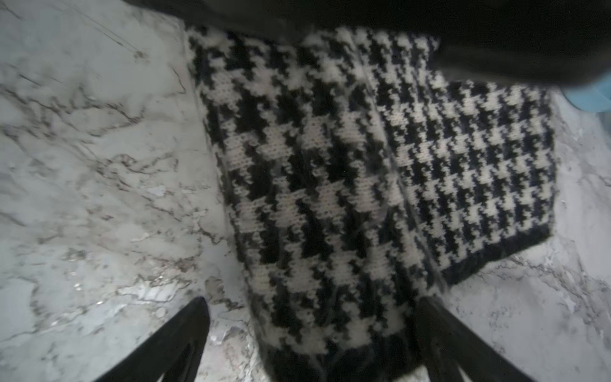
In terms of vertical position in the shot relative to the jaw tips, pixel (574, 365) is further down.
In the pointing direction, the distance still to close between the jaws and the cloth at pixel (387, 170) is 0.03 metres.
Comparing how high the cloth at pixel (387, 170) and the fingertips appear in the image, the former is higher.
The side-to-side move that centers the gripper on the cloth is 0.04 metres to the right.
